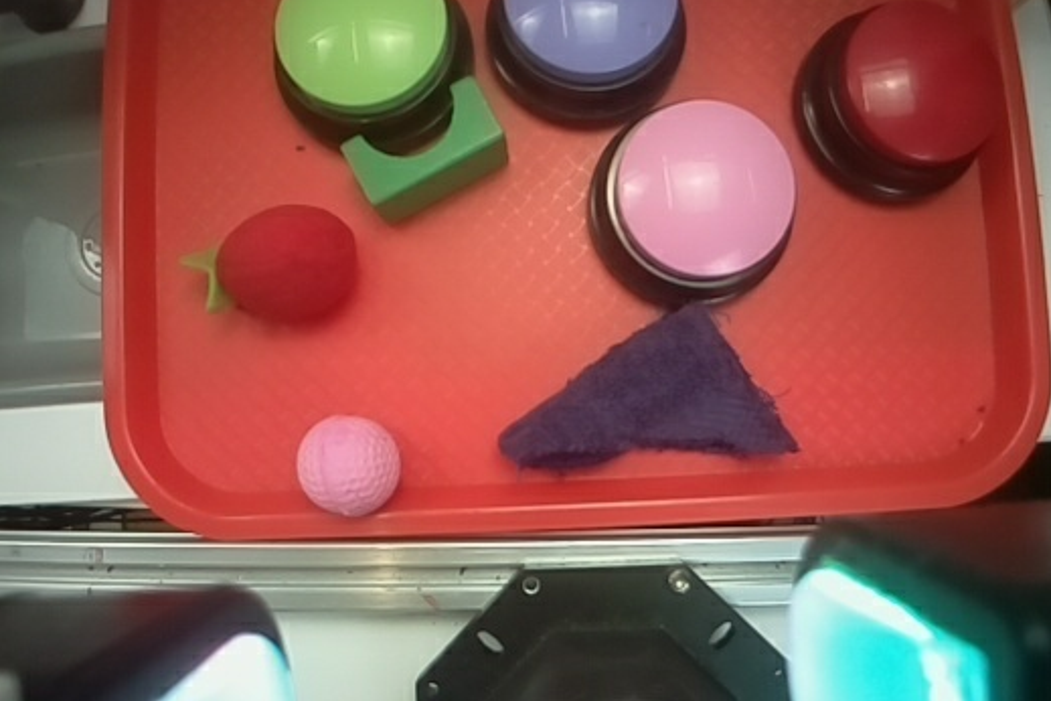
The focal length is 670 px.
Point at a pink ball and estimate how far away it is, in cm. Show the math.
Location: (349, 462)
Endpoints: (296, 466), (401, 466)
Span in the image = 401 − 296 = 105 px
True span ≈ 4.1 cm
Distance from the camera = focal length × true span ÷ span in the image = 670 × 4.1 ÷ 105 = 26.2 cm
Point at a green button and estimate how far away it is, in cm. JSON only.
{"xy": [363, 25], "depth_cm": 26.0}
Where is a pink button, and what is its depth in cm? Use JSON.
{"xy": [701, 195], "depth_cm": 26.4}
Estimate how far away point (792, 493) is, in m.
0.276
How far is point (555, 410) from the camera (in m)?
0.272
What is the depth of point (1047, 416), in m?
0.298
